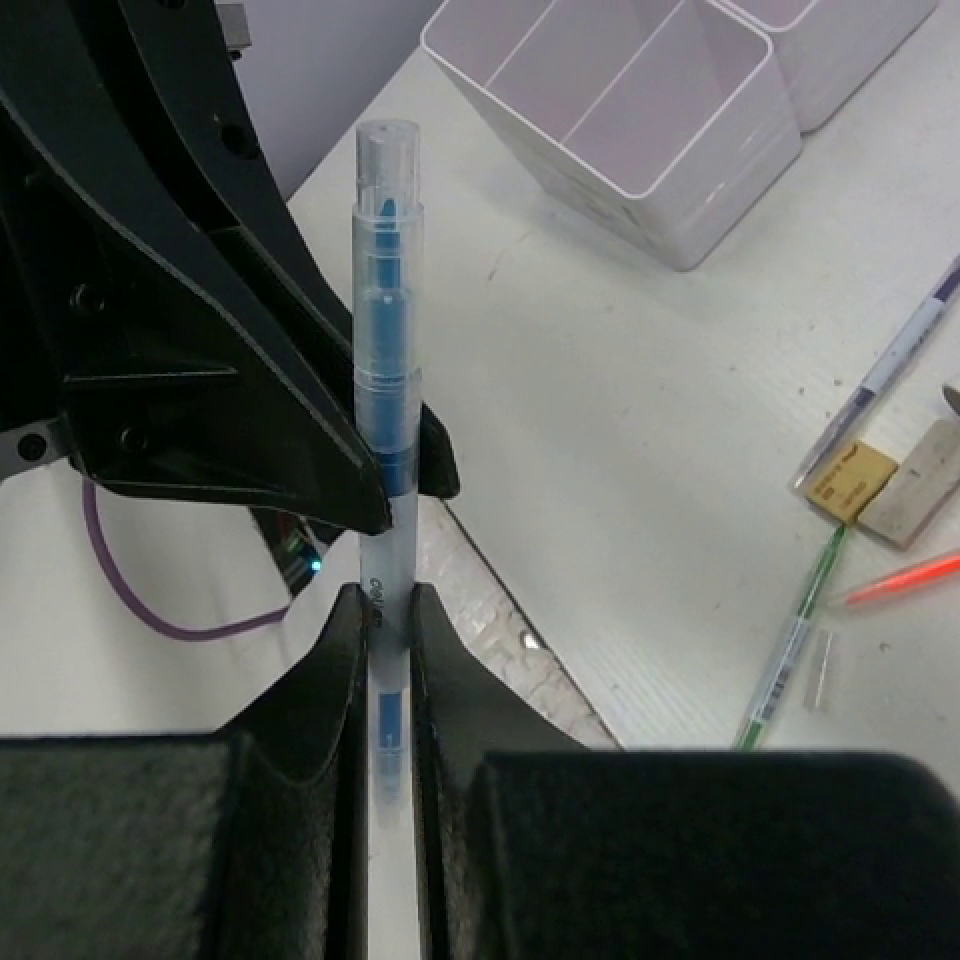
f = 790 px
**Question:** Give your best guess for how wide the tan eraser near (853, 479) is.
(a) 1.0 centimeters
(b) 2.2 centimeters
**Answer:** b

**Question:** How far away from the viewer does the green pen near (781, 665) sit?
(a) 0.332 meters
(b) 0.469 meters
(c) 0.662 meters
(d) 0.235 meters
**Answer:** a

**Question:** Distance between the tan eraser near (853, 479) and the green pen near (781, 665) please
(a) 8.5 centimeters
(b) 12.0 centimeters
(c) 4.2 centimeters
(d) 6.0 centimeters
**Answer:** a

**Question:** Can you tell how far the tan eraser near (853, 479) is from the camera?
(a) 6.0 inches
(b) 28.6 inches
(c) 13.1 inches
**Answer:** c

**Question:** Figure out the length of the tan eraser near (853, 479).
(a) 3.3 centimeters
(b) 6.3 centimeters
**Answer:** a

